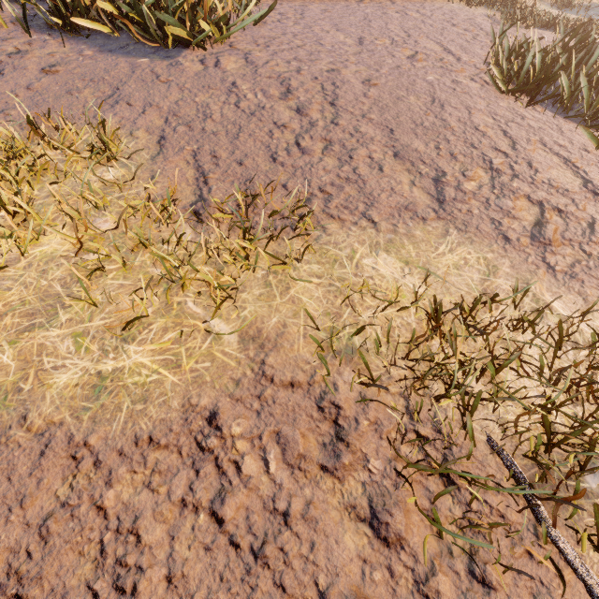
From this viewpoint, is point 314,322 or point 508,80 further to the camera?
point 508,80

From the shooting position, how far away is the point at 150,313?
8.44ft

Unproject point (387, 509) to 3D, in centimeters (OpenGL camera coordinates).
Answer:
(53, -128, -183)

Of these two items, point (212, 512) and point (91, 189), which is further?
point (91, 189)

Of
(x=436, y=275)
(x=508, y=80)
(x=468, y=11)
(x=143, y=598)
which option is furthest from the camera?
(x=468, y=11)

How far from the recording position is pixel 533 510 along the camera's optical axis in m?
1.87

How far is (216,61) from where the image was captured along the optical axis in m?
5.09

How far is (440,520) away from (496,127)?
537 cm

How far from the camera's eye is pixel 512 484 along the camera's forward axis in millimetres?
1949

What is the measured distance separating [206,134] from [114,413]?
378cm

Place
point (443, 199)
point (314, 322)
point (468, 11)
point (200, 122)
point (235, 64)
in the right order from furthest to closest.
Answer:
point (468, 11) > point (235, 64) > point (200, 122) > point (443, 199) > point (314, 322)

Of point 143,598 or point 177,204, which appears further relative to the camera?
point 177,204

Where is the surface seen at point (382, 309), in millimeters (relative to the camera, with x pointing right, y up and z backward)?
(782, -93, -2826)

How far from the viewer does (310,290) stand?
2.92 meters

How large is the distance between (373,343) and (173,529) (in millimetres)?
1865

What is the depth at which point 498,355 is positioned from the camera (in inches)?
103

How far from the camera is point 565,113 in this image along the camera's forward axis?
5.17 meters

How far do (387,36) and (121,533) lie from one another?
32.0 ft

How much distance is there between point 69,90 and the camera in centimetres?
437

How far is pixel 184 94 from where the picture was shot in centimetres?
458

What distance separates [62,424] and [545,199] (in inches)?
213

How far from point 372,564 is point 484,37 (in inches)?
440

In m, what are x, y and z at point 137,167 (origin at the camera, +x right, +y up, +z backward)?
(-2.04, 1.67, -3.77)
